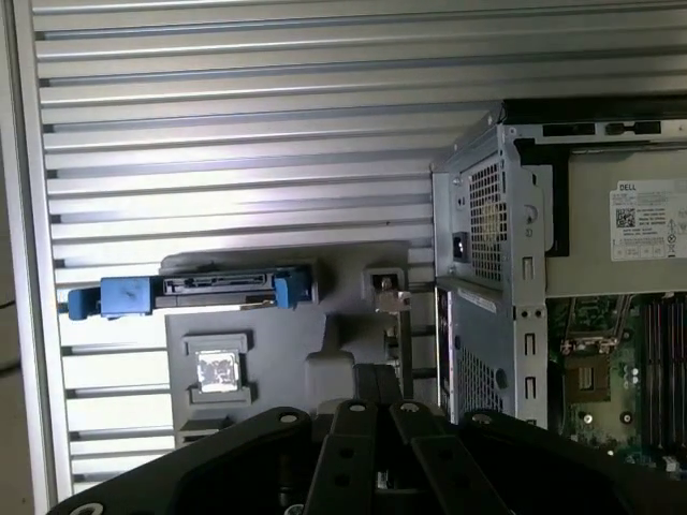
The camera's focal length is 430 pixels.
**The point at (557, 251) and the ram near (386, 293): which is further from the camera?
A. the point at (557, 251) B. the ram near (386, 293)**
B.

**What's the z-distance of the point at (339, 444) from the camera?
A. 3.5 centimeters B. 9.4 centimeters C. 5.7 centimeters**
B.

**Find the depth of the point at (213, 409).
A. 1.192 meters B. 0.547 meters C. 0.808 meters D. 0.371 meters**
D.

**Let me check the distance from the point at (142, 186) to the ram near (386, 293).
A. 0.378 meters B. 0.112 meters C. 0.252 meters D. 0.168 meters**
C.

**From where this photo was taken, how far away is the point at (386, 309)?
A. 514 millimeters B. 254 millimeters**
B.

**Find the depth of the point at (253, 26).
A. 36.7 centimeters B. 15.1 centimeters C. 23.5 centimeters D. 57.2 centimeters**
A.

